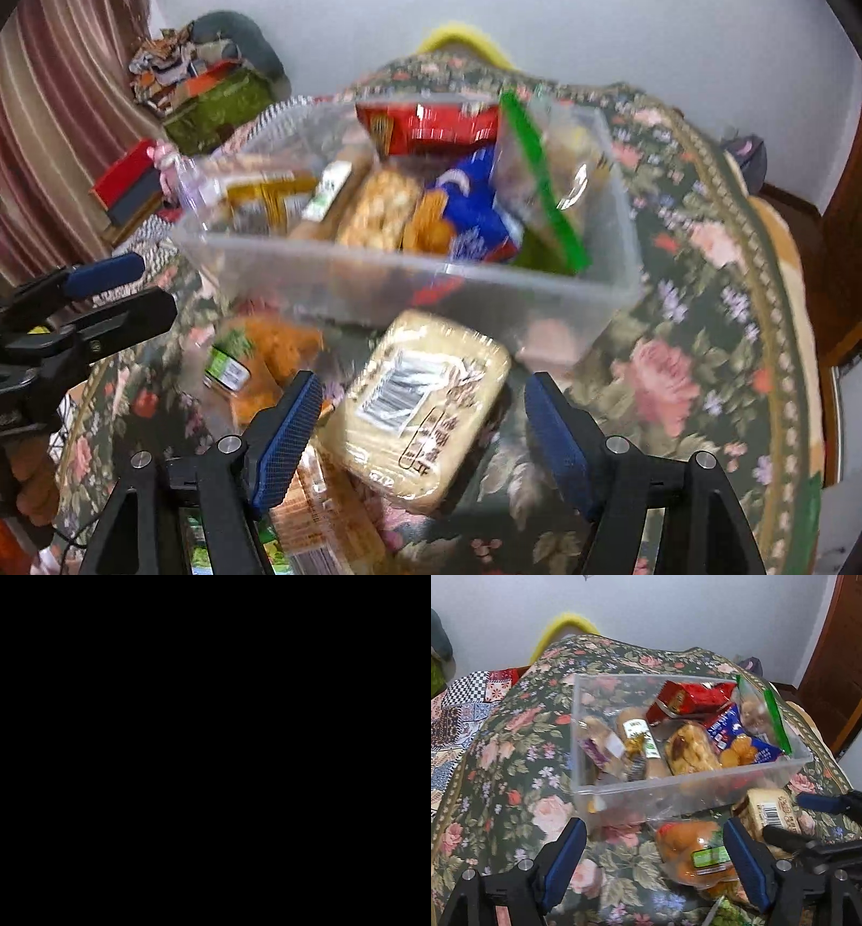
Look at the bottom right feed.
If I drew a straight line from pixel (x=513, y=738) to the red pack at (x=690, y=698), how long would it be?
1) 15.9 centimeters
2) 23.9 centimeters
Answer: 2)
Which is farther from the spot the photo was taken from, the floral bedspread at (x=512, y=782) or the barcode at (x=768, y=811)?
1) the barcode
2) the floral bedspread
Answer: 2)
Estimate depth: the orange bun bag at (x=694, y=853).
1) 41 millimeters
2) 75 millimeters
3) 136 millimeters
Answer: 3)
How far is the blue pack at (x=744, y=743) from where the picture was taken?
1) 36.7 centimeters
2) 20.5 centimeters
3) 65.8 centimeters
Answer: 2)
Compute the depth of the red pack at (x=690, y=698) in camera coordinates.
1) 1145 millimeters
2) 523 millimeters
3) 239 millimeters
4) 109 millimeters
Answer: 3)
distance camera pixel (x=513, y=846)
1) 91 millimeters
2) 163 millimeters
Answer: 2)
